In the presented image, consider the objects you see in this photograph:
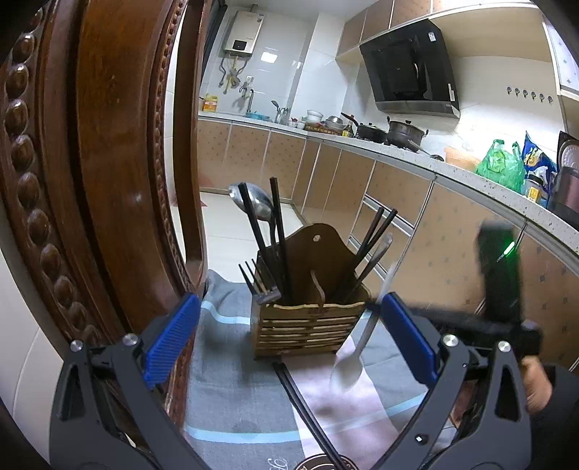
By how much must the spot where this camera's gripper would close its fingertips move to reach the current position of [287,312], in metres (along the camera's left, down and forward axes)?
(0.003, 0.061, 0.114)

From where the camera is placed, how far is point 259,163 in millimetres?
2126

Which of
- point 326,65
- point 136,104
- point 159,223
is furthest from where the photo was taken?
point 326,65

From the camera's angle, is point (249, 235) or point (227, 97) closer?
point (249, 235)

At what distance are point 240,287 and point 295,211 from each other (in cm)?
177.6

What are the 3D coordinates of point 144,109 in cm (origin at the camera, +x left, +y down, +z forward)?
(11.4, -9.3, 12.6)

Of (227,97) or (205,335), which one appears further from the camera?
(227,97)

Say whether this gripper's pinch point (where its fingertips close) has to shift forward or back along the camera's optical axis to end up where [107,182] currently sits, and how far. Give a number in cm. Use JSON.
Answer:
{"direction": "back", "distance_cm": 3.6}

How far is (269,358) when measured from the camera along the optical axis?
0.977ft

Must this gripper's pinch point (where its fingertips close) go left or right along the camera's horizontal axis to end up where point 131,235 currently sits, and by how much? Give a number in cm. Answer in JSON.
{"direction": "left", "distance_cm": 11.0}

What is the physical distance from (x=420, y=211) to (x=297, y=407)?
0.78m

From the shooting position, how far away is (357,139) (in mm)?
1201

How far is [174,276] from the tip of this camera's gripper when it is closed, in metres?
0.15

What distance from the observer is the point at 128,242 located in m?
0.12

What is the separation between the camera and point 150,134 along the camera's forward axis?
14.5cm

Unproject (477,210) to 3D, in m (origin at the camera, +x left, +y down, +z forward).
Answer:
(-0.582, -0.057, 0.506)

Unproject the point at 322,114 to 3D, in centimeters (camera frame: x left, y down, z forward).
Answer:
(-35.6, -125.4, 218.3)

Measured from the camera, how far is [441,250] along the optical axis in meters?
0.64

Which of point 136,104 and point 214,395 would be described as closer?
point 136,104

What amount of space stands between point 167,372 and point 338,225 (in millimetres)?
1349

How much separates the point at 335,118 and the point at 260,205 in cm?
206.1

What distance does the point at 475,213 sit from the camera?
514mm

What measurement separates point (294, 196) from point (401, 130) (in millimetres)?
1325

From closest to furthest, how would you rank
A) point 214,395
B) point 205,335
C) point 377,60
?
point 214,395
point 205,335
point 377,60

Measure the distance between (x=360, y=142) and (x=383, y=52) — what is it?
964 mm

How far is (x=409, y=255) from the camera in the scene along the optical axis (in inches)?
31.00

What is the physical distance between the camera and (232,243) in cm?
141.2
